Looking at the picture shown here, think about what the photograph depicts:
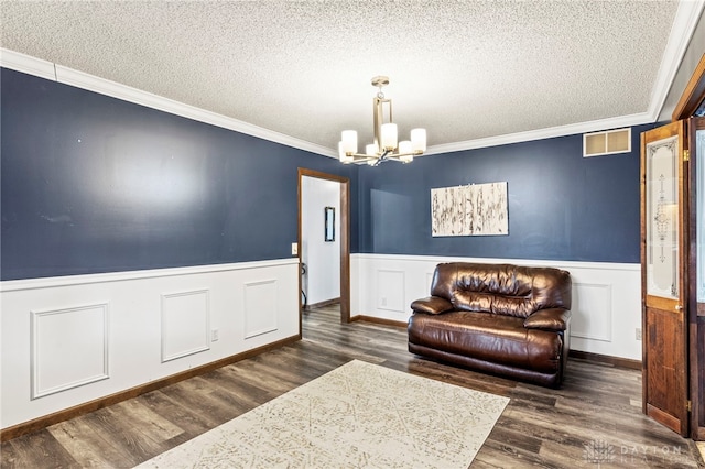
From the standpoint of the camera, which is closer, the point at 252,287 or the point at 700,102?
the point at 700,102

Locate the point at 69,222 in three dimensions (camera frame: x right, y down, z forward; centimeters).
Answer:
(-212, -9, 266)

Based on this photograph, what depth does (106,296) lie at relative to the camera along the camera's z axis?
2.82 m

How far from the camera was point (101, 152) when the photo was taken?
2.83 metres

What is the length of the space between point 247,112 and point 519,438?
3550 mm

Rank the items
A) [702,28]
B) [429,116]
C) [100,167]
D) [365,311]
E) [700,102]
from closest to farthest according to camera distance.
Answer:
[702,28] < [700,102] < [100,167] < [429,116] < [365,311]

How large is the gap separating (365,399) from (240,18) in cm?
278

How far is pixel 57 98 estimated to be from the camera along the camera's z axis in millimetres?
2617

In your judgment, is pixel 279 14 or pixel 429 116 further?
pixel 429 116

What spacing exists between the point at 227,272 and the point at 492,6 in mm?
3207

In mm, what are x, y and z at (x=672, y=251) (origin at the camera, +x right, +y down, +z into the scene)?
(2194, 117, 2432)

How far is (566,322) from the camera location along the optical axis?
3.21 m

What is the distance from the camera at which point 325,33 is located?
83.4 inches

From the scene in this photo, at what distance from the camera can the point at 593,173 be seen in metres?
3.88

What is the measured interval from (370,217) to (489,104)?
2.68m

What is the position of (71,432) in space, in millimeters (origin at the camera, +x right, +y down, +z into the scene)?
(-1936, 1360, 2439)

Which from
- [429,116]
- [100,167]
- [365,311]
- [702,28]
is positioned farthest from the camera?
[365,311]

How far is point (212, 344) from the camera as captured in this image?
3.58 metres

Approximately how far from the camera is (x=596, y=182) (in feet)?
12.7

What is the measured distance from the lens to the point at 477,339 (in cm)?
337

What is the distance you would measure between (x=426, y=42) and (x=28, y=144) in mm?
2809

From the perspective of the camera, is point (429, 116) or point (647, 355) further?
point (429, 116)

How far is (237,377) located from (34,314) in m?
1.65
